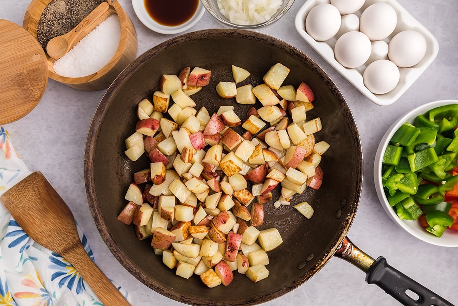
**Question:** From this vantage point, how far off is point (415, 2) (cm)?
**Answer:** approximately 60.0 cm

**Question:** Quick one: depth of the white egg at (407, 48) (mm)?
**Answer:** approximately 554 mm

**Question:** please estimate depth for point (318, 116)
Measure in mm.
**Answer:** approximately 572 mm

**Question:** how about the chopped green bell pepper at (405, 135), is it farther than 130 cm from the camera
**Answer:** no

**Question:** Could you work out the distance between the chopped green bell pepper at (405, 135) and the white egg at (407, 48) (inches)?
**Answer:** approximately 3.8 in

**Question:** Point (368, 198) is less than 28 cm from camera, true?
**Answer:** no

